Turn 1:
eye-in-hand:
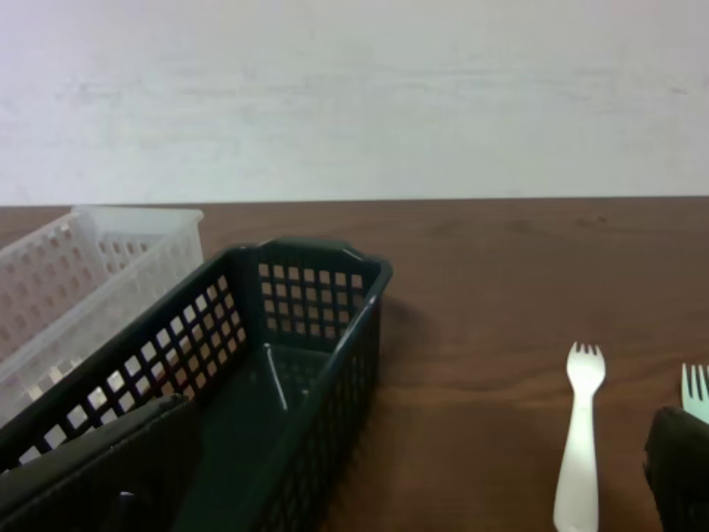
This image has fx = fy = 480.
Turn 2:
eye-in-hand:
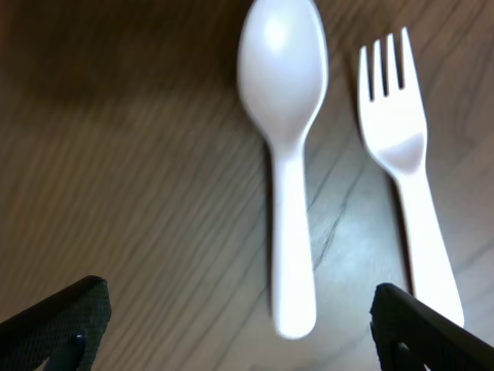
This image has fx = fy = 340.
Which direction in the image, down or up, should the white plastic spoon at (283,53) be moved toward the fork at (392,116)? Down.
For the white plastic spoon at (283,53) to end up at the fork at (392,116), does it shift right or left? Right.
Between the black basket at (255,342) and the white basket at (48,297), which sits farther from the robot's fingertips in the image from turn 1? The white basket.
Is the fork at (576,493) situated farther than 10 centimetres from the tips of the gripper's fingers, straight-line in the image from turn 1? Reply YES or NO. YES.
